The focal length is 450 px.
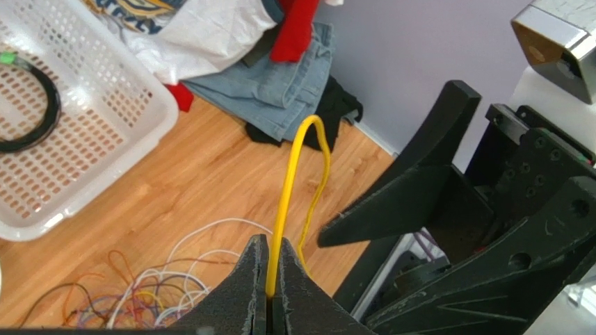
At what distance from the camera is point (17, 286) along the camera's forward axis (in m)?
0.49

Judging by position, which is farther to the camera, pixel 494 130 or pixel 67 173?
pixel 67 173

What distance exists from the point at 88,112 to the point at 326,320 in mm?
624

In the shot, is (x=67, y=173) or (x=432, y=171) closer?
(x=432, y=171)

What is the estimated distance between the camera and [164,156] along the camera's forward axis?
0.65 metres

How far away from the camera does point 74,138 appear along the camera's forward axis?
1.950 ft

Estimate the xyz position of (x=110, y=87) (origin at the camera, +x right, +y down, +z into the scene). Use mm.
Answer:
(-257, -110, 611)

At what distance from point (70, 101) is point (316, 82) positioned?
378 mm

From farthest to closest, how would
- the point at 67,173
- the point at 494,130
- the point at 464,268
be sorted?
the point at 67,173, the point at 494,130, the point at 464,268

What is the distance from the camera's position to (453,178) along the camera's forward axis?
10.72 inches

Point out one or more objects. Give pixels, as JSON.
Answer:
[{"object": "yellow cable", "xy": [291, 176]}]

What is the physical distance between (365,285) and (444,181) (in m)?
0.42

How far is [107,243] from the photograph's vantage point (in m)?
0.55

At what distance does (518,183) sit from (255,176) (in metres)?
0.49

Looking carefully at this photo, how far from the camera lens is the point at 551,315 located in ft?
2.44

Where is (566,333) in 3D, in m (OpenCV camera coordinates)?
(0.434, 0.270, 0.736)

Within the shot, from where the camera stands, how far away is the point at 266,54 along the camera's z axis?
2.418 feet

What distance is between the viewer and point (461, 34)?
674 millimetres
